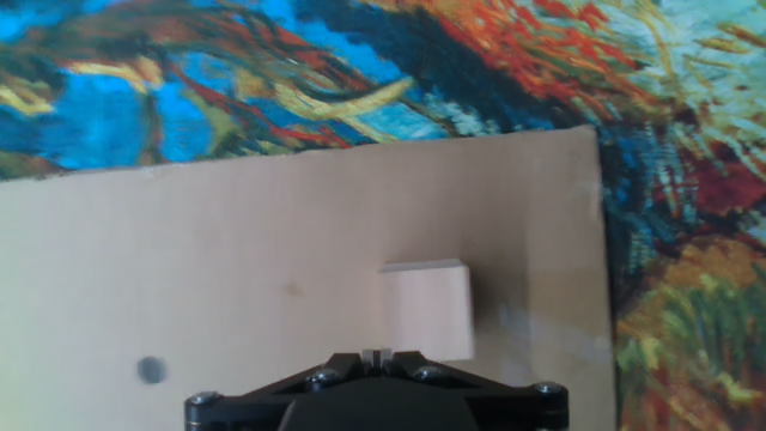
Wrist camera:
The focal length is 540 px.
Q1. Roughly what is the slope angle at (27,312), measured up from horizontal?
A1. approximately 2°

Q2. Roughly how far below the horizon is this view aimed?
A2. approximately 89°

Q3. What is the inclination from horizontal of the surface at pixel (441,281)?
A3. approximately 5°

